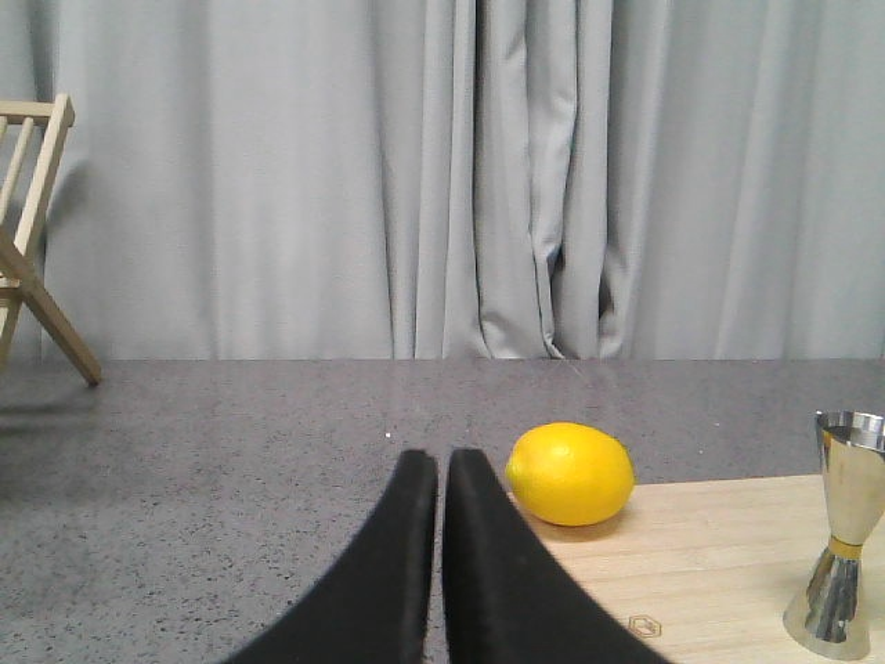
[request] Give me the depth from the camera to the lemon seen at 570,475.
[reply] Roughly 412 mm.
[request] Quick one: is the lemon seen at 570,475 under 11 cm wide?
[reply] Yes.
